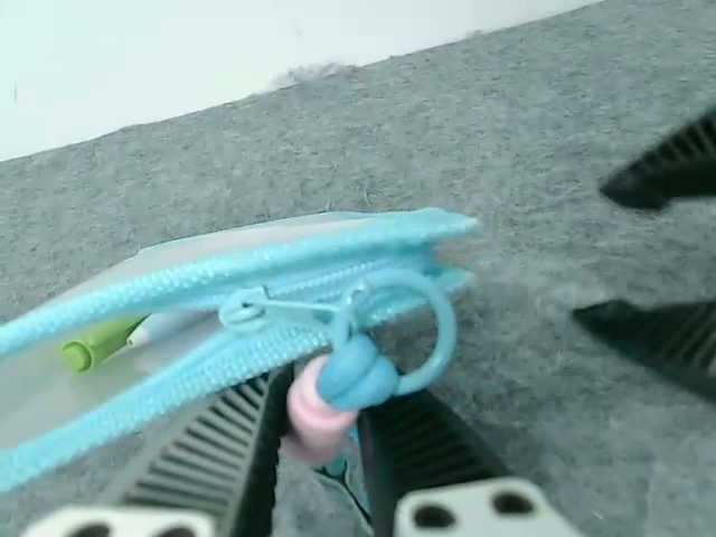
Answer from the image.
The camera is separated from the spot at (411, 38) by 40.8 cm.
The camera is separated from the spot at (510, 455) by 20.3 cm.
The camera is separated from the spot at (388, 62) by 40.8 cm.
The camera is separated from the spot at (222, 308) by 11.0 cm.
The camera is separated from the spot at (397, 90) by 38.0 cm.
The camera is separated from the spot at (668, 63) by 35.5 cm.
